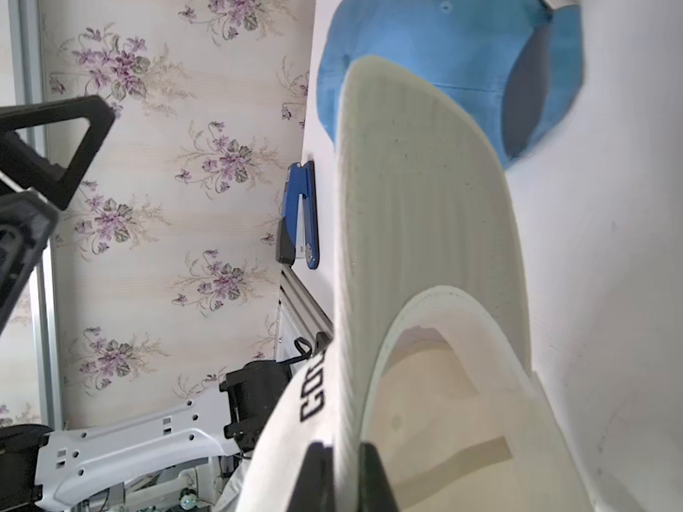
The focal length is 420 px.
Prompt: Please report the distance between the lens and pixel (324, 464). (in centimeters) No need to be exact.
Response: 9 cm

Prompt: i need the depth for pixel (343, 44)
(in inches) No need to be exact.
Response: 11 in

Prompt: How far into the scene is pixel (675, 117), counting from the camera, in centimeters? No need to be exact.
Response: 21 cm

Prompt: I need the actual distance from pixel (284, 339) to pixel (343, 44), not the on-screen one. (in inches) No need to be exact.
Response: 24 in

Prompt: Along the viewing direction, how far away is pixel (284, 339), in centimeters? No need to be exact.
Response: 80 cm

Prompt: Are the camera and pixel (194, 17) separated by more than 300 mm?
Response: yes

